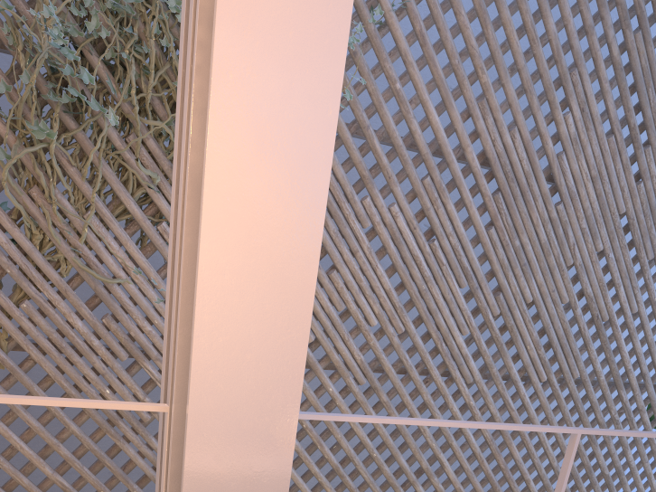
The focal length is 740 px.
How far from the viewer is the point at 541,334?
11.2ft

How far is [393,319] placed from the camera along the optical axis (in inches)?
117

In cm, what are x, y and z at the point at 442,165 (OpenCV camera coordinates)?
(41, -26, 309)

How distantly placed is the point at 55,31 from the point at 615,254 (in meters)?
2.39

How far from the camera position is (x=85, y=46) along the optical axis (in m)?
2.40

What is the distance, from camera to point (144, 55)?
8.13 feet

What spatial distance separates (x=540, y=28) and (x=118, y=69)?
2.83m

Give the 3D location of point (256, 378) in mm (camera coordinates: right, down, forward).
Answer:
(-90, 153, 961)

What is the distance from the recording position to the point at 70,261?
239 centimetres

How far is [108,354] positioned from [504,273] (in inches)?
63.7

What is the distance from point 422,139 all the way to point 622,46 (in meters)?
1.00

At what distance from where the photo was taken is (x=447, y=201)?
3040 mm

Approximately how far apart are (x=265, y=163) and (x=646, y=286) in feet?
10.2

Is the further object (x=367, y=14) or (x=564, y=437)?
(x=564, y=437)

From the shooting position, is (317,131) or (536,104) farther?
(536,104)

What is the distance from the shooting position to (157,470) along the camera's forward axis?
1063mm

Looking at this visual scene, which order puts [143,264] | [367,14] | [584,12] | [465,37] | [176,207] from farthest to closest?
[584,12] → [465,37] → [367,14] → [143,264] → [176,207]

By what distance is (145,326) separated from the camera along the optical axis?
2.50m

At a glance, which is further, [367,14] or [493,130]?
[493,130]

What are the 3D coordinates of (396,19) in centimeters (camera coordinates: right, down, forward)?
(21, -65, 288)

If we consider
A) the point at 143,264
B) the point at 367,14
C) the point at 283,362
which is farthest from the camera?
the point at 367,14

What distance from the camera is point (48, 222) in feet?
7.68

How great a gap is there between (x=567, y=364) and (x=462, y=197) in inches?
37.7
